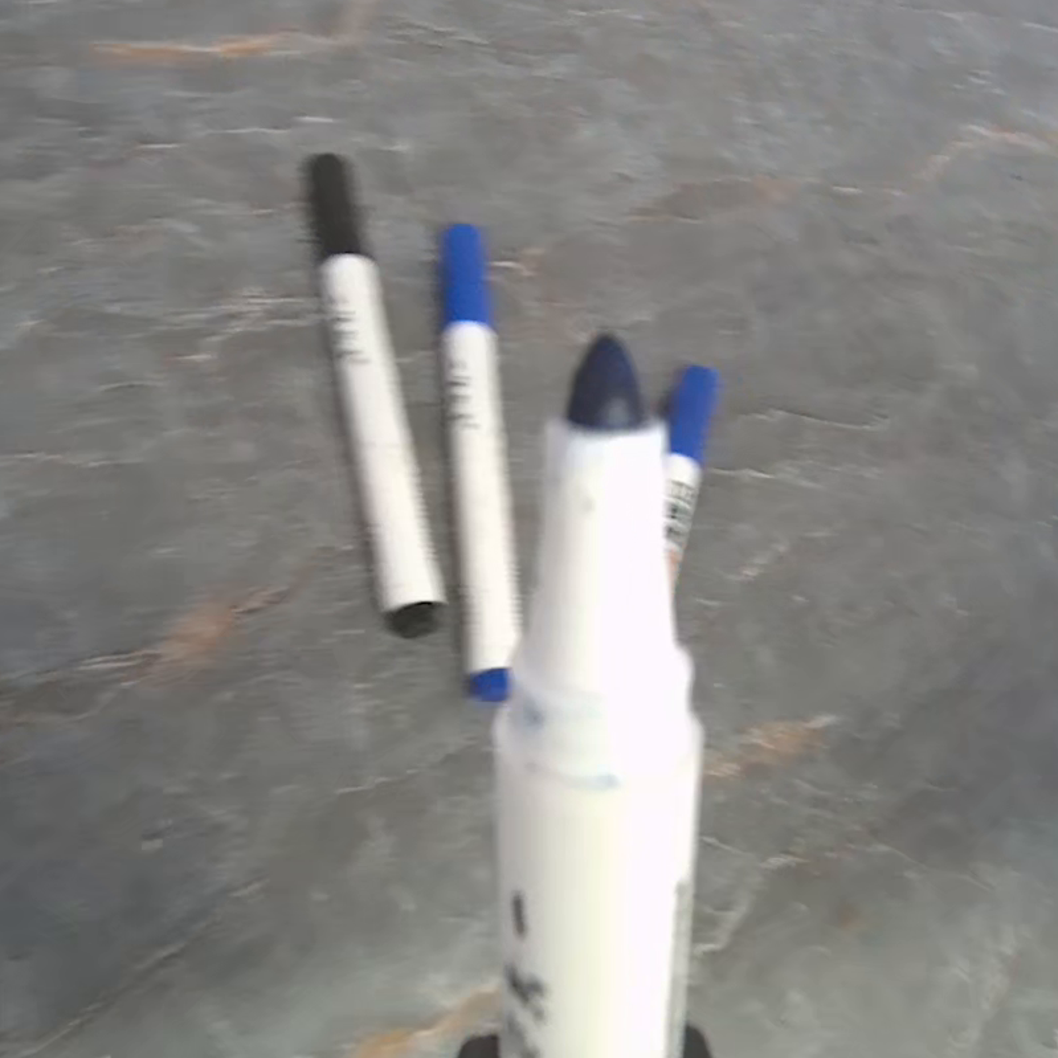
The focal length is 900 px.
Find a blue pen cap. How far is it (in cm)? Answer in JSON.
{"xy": [460, 249], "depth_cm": 27.0}
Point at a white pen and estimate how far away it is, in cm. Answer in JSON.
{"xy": [592, 735], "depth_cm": 5.5}
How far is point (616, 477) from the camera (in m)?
0.053
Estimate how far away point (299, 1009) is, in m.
0.197
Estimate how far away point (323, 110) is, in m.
0.281
